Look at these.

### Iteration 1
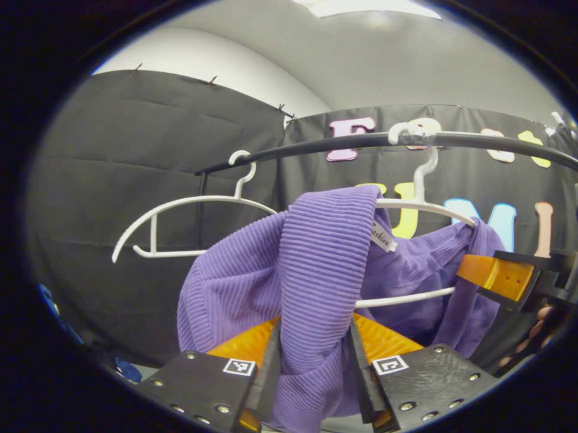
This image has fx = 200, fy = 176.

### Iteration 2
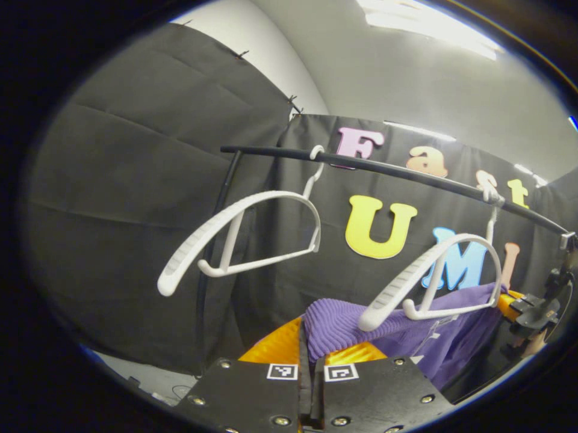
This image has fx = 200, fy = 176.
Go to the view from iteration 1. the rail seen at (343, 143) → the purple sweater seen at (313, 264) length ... 6.6 inches.
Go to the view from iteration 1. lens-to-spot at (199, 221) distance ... 17.4 inches.
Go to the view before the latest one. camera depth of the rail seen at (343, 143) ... 7.8 inches.
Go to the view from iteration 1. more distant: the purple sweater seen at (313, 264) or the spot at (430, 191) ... The spot at (430, 191).
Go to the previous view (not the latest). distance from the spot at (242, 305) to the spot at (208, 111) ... 47.3 inches.
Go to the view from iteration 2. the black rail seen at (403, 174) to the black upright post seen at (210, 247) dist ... 14.7 inches.
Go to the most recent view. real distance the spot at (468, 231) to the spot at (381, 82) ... 96.5 inches.
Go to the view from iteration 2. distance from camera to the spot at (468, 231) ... 24.3 inches.
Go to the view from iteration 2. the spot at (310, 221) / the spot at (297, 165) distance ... 16.0 inches.
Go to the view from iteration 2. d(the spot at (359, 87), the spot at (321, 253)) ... 109.6 inches.
